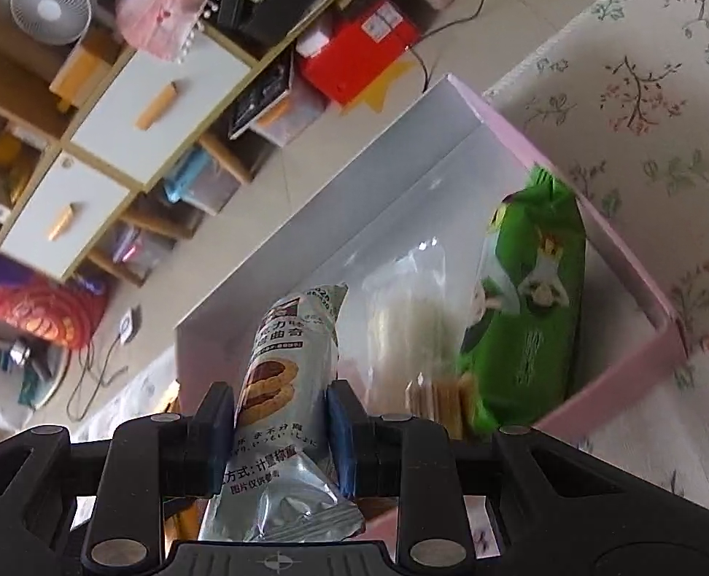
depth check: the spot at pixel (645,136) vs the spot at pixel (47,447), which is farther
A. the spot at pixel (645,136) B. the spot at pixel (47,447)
A. the spot at pixel (645,136)

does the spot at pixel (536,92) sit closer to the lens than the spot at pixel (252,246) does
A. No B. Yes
B. Yes

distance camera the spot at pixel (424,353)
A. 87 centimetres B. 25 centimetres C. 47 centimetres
B. 25 centimetres

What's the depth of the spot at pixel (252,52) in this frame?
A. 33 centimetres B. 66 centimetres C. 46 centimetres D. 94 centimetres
D. 94 centimetres

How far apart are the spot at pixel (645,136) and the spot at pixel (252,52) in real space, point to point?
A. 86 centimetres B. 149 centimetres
A. 86 centimetres

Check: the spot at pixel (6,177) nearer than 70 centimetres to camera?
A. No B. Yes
A. No

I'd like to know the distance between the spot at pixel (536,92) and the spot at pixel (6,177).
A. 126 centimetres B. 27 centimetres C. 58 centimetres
A. 126 centimetres

